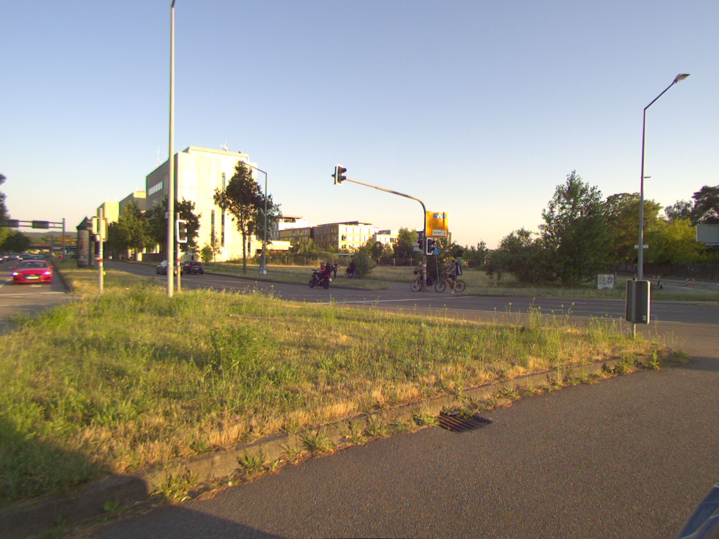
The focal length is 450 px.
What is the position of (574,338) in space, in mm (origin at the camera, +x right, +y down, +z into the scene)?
(3710, 1156, 7638)

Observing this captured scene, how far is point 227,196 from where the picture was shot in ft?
142

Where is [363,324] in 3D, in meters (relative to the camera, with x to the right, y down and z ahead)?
(0.09, 1.06, 8.92)

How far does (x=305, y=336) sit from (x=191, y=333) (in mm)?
1962

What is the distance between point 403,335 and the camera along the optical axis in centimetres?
773

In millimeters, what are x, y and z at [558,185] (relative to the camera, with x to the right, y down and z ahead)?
(14149, -5740, 31280)

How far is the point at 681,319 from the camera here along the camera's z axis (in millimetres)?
12700

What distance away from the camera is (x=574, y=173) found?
98.9 feet

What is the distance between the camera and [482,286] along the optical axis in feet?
81.4

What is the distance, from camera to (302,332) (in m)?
8.25

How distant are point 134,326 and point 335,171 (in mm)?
14624

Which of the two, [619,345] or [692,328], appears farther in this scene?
[692,328]

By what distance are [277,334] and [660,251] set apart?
7354cm

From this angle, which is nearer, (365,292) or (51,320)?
(51,320)

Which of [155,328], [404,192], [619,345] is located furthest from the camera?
[404,192]

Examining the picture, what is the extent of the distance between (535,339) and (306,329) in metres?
4.08

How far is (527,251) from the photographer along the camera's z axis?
29.8 metres

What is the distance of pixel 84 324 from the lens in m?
8.47

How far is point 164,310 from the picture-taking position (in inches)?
441

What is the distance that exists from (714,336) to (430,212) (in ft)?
57.5

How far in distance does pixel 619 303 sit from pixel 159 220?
66.0 metres

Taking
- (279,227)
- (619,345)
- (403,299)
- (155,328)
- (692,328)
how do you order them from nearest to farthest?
(619,345) → (155,328) → (692,328) → (403,299) → (279,227)

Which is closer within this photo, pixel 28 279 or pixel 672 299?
pixel 672 299
